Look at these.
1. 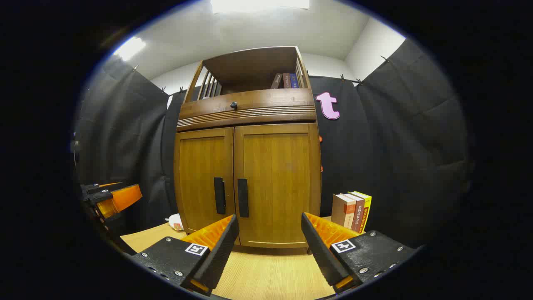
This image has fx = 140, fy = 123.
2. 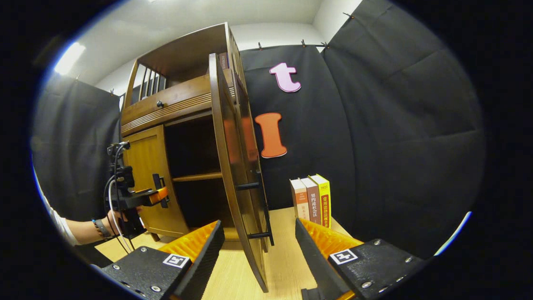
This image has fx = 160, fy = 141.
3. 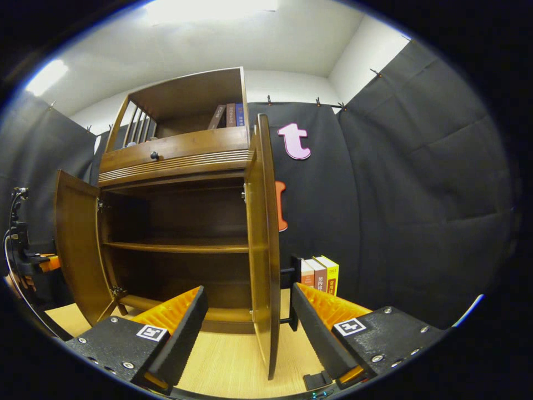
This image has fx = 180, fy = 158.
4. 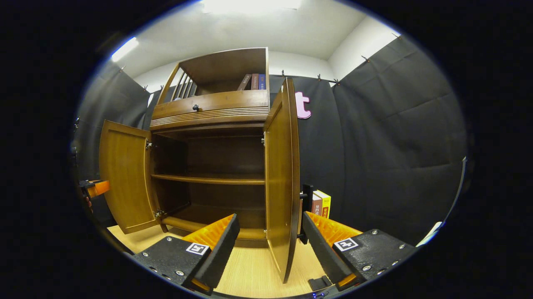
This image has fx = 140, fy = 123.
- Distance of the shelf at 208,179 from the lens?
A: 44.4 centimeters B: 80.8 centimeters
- A
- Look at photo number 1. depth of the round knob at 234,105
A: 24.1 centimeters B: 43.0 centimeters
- B
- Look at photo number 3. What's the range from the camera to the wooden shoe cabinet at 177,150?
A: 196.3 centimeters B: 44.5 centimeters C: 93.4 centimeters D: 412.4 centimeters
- B
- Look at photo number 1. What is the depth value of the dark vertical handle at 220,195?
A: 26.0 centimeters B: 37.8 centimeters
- B
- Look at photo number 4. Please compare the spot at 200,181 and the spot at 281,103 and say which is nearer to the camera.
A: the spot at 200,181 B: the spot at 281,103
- B
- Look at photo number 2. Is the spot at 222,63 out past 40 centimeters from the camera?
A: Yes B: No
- A
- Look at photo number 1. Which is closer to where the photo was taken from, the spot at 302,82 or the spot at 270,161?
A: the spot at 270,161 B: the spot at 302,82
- A
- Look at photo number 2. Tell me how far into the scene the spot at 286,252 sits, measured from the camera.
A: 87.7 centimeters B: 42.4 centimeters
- B
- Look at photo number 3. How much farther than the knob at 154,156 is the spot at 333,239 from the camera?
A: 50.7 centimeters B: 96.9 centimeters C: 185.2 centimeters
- A
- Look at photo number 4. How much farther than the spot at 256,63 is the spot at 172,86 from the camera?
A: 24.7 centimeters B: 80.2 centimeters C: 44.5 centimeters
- A
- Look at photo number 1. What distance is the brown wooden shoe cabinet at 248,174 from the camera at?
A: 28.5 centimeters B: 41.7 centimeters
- B
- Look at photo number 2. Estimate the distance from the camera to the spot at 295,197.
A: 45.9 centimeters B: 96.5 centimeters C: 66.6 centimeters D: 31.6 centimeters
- A
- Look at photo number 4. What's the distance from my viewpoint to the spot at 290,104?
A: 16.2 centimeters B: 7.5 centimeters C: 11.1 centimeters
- A
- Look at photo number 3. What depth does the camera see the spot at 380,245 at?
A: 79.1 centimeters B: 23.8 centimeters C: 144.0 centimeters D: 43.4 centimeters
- A
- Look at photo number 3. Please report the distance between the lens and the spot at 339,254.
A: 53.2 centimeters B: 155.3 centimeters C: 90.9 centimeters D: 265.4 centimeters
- C
